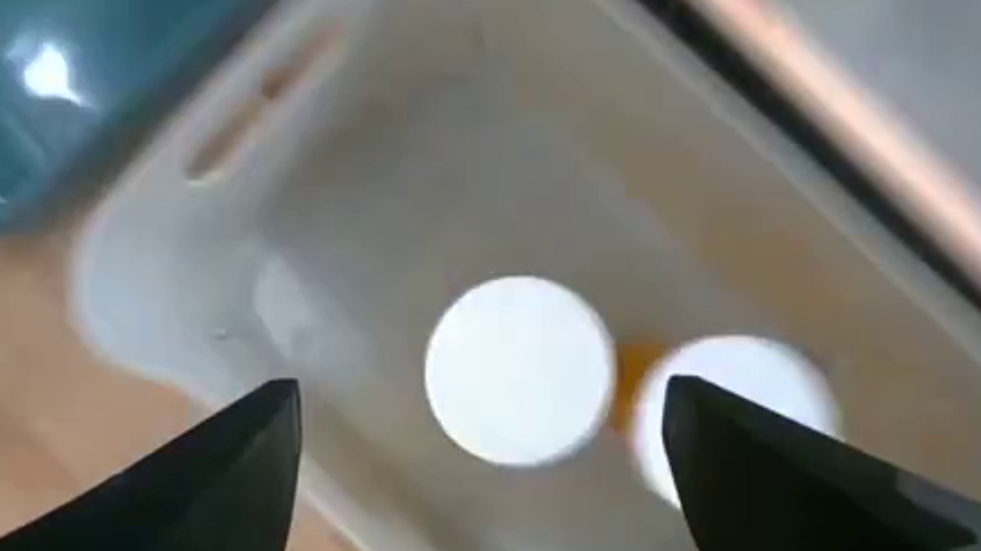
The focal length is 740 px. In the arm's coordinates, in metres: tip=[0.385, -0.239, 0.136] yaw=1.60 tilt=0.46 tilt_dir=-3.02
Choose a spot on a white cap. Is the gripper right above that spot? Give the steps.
White cap: at (522, 347)
Spot straight below the gripper: (479, 384)
Error right in the picture ≈ 0.010 m
Error up in the picture ≈ 0.009 m
Picture right, in the arm's axes = (cos(yaw), sin(yaw)) = (cos(1.60), sin(1.60)) = (-0.029, 1.000)
Picture up, in the arm's axes = (-sin(yaw), cos(yaw)) = (-1.000, -0.029)
Move = error right × picture right + error up × picture up = 0.010 × (-0.029, 1.000) + 0.009 × (-1.000, -0.029) = (-0.009, 0.010) m
Target = tip + move = (0.385, -0.239) + (-0.009, 0.010) = (0.376, -0.229) m
Distance to move = √((-0.009)² + 0.010²) = 0.013 m
Lined up (within 0.02 m)? 0.013 < 0.02, so yes
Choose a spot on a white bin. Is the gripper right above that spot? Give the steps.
White bin: at (460, 130)
Spot straight below the gripper: (479, 384)
Error right in the picture ≈ -0.004 m
Error up in the picture ≈ 0.080 m
Picture right, in the arm's axes = (cos(yaw), sin(yaw)) = (cos(1.60), sin(1.60)) = (-0.029, 1.000)
Picture up, in the arm's axes = (-sin(yaw), cos(yaw)) = (-1.000, -0.029)
Move = error right × picture right + error up × picture up = -0.004 × (-0.029, 1.000) + 0.080 × (-1.000, -0.029) = (-0.080, -0.006) m
Target = tip + move = (0.385, -0.239) + (-0.080, -0.006) = (0.305, -0.245) m
Distance to move = √((-0.080)² + (-0.006)²) = 0.080 m
Lined up (within 0.02 m)? 0.080 ≥ 0.02, so no
